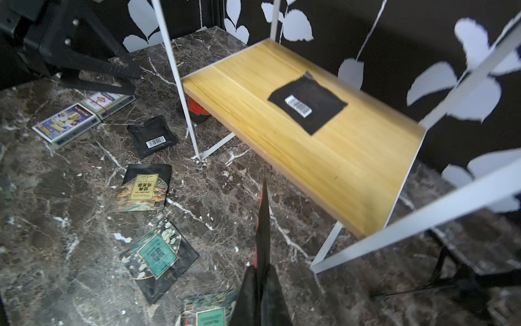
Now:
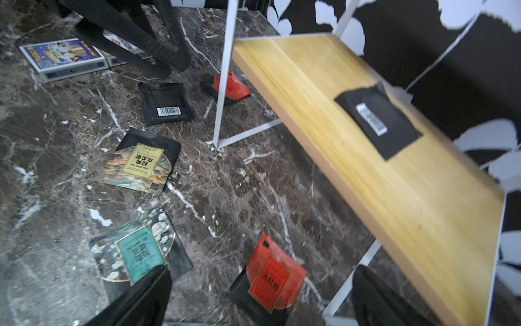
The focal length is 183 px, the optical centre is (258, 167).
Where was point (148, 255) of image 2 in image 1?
[163, 255]
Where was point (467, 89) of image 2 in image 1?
[403, 45]
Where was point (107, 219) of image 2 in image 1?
[127, 237]
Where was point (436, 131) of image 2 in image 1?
[365, 96]
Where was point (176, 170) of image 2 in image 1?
[171, 187]
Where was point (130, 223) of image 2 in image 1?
[145, 235]
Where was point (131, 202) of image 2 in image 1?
[142, 220]
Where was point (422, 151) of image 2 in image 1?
[346, 117]
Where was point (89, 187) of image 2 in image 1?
[109, 217]
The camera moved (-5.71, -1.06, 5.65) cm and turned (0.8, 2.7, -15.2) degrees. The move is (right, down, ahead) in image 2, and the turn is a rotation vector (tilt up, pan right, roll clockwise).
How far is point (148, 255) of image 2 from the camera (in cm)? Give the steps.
In image 1: (163, 255)
Lens distortion: small, but non-square pixels can throw off triangulation
Depth ≈ 21.5 cm
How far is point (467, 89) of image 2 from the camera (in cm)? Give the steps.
In image 1: (403, 45)
Lens distortion: small, but non-square pixels can throw off triangulation
Depth ≈ 34.6 cm
